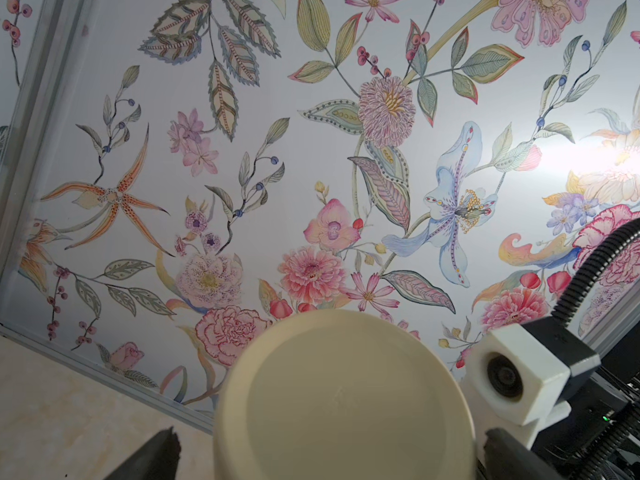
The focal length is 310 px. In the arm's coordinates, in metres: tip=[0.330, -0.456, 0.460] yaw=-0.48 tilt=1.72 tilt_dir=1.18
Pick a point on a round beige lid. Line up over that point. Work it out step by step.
Round beige lid: pixel (345, 427)
Where the gripper would land: (333, 448)
Offset right in the picture ≈ -0.002 m
Offset up in the picture ≈ -0.002 m
Picture right, in the arm's axes = (cos(yaw), sin(yaw)) = (cos(-0.48), sin(-0.48)) = (0.887, -0.462)
Picture up, in the arm's axes = (-sin(yaw), cos(yaw)) = (0.462, 0.887)
Move = offset right · picture right + offset up · picture up = -0.002 · (0.887, -0.462) + (-0.002) · (0.462, 0.887) = (-0.003, -0.001) m
New position = tip + move = (0.330, -0.456) + (-0.003, -0.001) = (0.327, -0.457) m
Length of the move = √((-0.003)² + (-0.001)²) = 0.003 m
Lined up already (within 0.02 m)? 0.003 < 0.02, so yes
